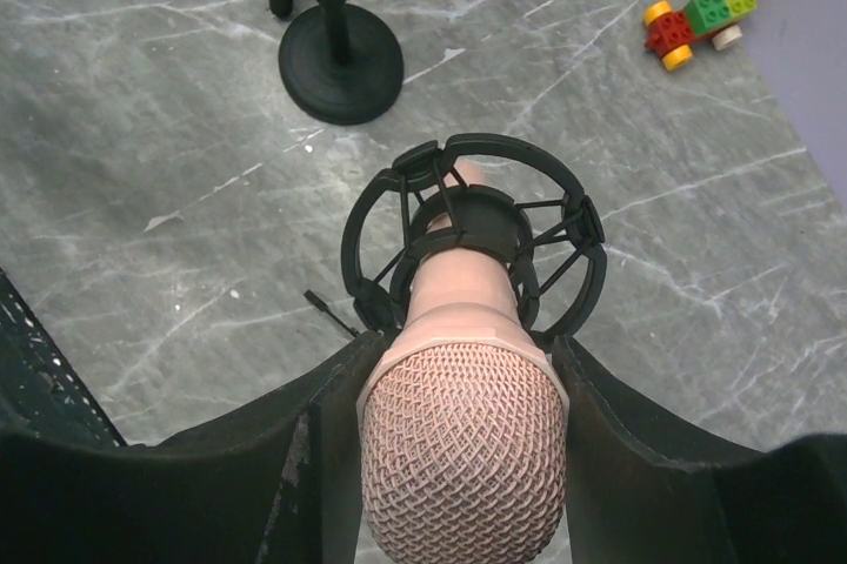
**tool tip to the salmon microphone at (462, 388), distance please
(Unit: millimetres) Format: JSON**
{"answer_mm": 49}

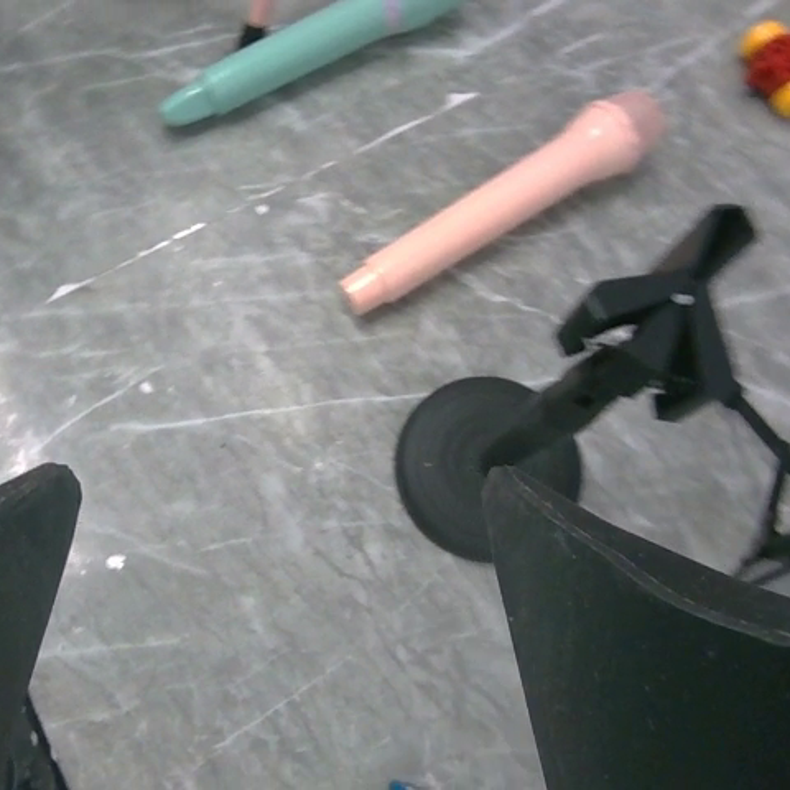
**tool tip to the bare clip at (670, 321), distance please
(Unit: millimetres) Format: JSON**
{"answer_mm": 142}

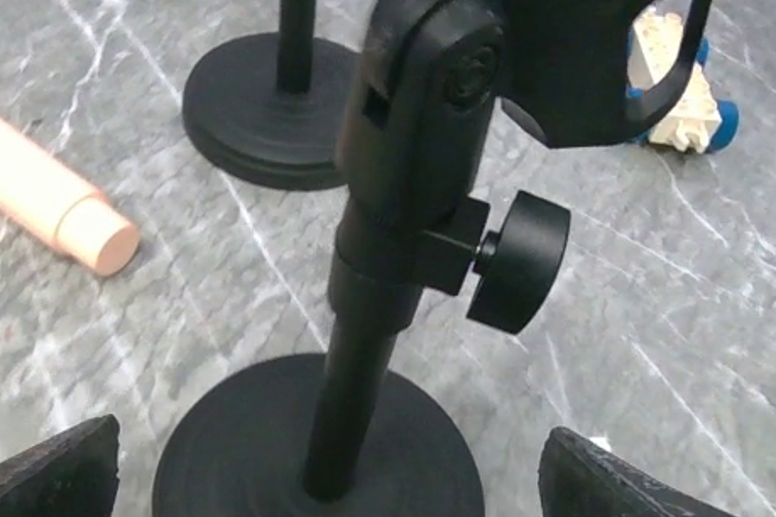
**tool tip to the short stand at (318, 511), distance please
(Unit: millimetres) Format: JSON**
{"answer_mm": 101}

